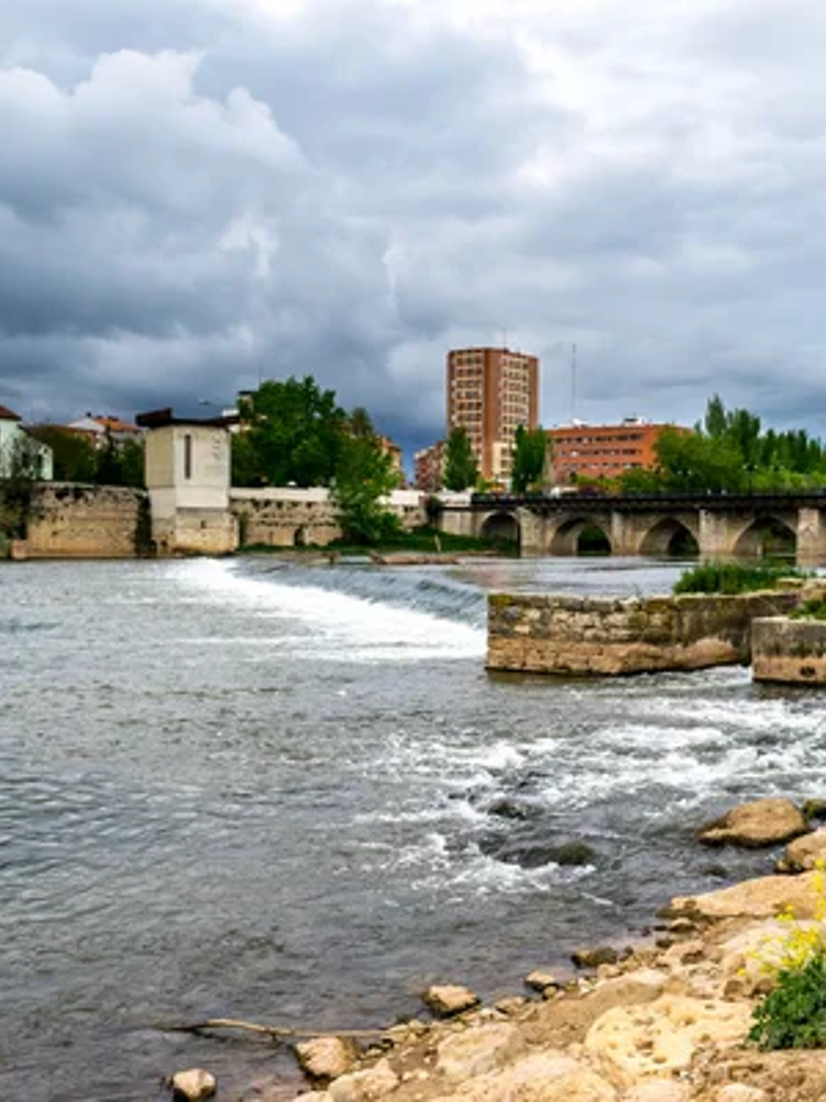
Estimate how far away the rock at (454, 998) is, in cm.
664.8
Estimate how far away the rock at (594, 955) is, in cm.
727.3
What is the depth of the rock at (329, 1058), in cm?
597.7
